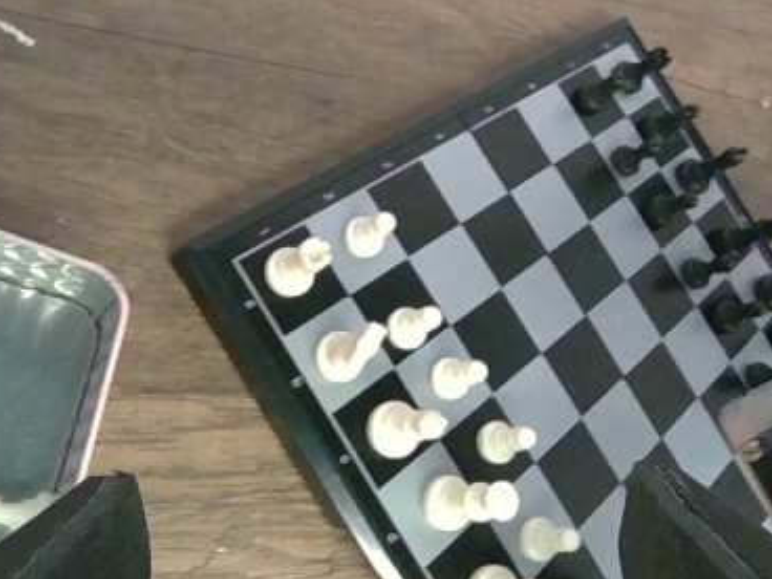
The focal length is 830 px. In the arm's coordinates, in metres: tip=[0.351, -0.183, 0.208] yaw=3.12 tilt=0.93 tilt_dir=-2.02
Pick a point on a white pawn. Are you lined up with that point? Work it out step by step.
White pawn: pixel (292, 271)
Spot straight below the gripper: (88, 542)
Error right in the image ≈ 0.055 m
Error up in the image ≈ 0.089 m
Image right, in the arm's axes = (cos(yaw), sin(yaw)) = (cos(3.12), sin(3.12)) = (-1.000, 0.022)
Image up, in the arm's axes = (-sin(yaw), cos(yaw)) = (-0.022, -1.000)
Move = error right × image right + error up × image up = 0.055 × (-1.000, 0.022) + 0.089 × (-0.022, -1.000) = (-0.057, -0.088) m
Target = tip + move = (0.351, -0.183) + (-0.057, -0.088) = (0.294, -0.271) m
Length of the move = √((-0.057)² + (-0.088)²) = 0.105 m
Lined up (within 0.02 m)? 0.105 ≥ 0.02, so no
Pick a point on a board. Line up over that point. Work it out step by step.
Board: pixel (521, 236)
Spot straight below the gripper: (88, 542)
Error right in the image ≈ 0.163 m
Error up in the image ≈ 0.124 m
Image right, in the arm's axes = (cos(yaw), sin(yaw)) = (cos(3.12), sin(3.12)) = (-1.000, 0.022)
Image up, in the arm's axes = (-sin(yaw), cos(yaw)) = (-0.022, -1.000)
Move = error right × image right + error up × image up = 0.163 × (-1.000, 0.022) + 0.124 × (-0.022, -1.000) = (-0.166, -0.120) m
Target = tip + move = (0.351, -0.183) + (-0.166, -0.120) = (0.185, -0.303) m
Length of the move = √((-0.166)² + (-0.120)²) = 0.205 m
Lined up to begin with (within 0.02 m)? 0.205 ≥ 0.02, so no
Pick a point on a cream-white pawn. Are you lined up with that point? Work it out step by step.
Cream-white pawn: pixel (342, 355)
Spot straight below the gripper: (88, 542)
Error right in the image ≈ 0.072 m
Error up in the image ≈ 0.060 m
Image right, in the arm's axes = (cos(yaw), sin(yaw)) = (cos(3.12), sin(3.12)) = (-1.000, 0.022)
Image up, in the arm's axes = (-sin(yaw), cos(yaw)) = (-0.022, -1.000)
Move = error right × image right + error up × image up = 0.072 × (-1.000, 0.022) + 0.060 × (-0.022, -1.000) = (-0.073, -0.058) m
Target = tip + move = (0.351, -0.183) + (-0.073, -0.058) = (0.278, -0.241) m
Length of the move = √((-0.073)² + (-0.058)²) = 0.093 m
Lined up (within 0.02 m)? 0.093 ≥ 0.02, so no
